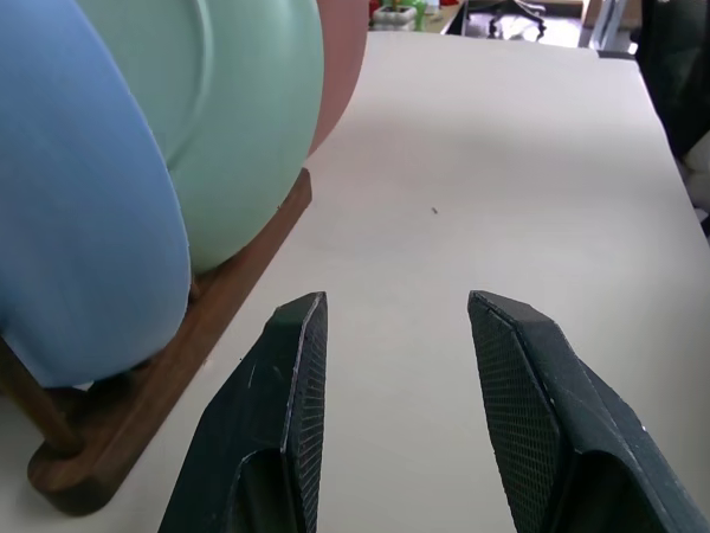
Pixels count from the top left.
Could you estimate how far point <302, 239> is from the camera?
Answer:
around 0.287 metres
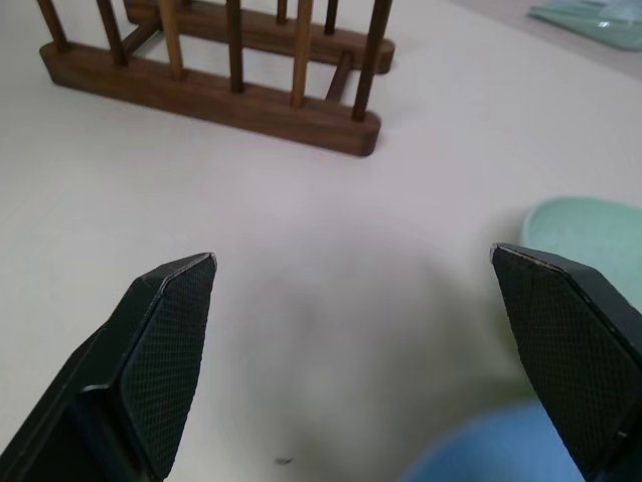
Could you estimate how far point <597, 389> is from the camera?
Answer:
around 0.065 metres
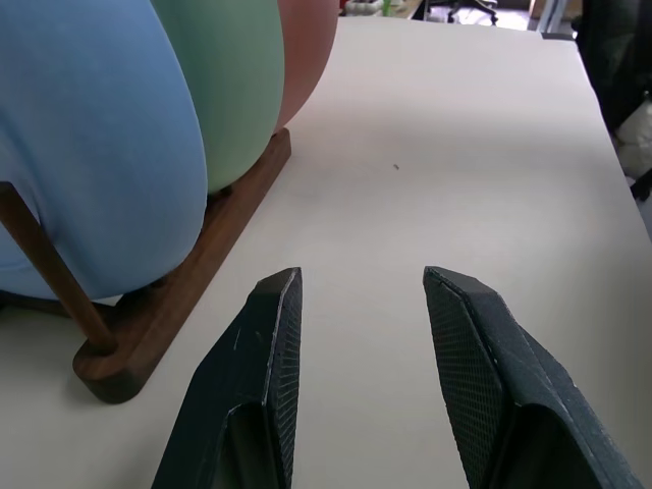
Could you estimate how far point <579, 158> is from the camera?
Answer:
around 0.324 metres
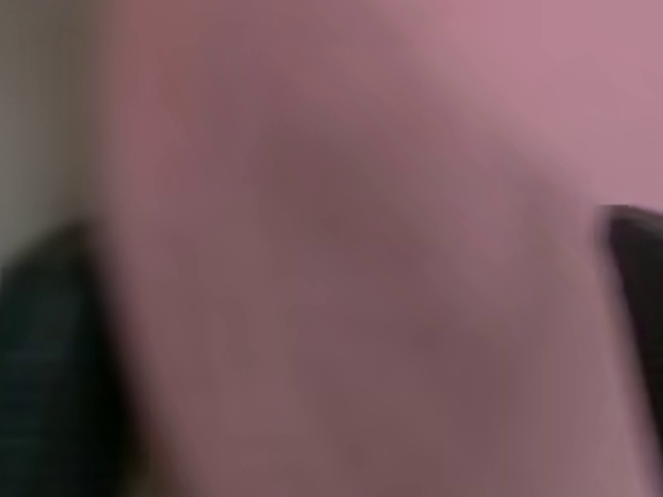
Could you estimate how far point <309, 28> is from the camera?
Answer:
around 0.115 metres
